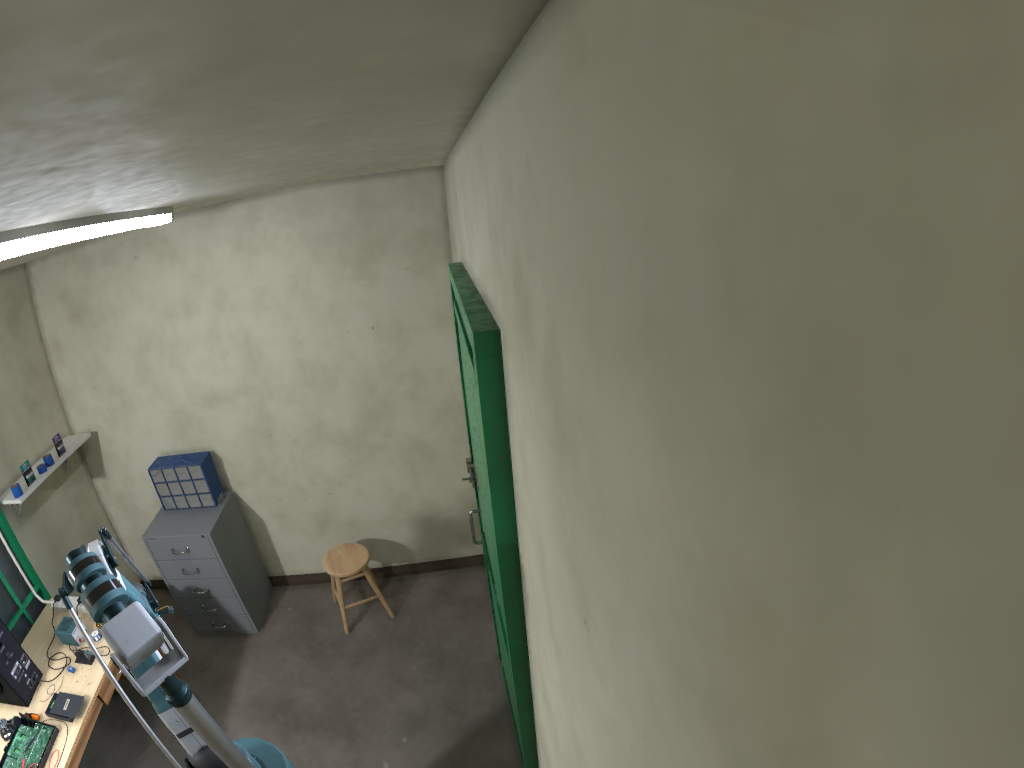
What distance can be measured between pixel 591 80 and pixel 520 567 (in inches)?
40.60

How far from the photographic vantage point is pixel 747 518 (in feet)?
0.590

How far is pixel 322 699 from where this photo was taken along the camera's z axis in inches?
88.05

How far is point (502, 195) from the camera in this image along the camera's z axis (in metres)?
0.672

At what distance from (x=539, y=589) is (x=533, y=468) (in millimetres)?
262

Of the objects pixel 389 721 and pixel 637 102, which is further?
pixel 389 721

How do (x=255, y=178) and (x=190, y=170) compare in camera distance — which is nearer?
(x=190, y=170)

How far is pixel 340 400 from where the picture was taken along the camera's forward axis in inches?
106.44

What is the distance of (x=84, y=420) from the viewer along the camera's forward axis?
2.431 meters

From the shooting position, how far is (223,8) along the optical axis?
0.749 feet

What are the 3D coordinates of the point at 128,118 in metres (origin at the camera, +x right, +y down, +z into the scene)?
(-0.424, -0.293, 0.389)

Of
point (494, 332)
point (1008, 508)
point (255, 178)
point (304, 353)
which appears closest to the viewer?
point (1008, 508)

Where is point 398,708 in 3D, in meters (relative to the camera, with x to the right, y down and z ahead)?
(-0.590, 1.688, 2.208)

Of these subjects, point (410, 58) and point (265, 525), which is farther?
point (265, 525)

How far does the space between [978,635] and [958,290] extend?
0.261 ft

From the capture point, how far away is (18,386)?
1.942 metres

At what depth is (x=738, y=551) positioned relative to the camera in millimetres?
188

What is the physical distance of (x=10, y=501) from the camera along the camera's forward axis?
164.7cm

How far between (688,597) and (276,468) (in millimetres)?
2983

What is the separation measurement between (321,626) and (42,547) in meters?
1.849

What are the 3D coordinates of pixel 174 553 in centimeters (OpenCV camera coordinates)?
(-192.0, 96.4, 231.6)

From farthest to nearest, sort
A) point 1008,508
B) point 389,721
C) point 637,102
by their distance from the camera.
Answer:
point 389,721 > point 637,102 > point 1008,508

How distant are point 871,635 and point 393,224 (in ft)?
8.432
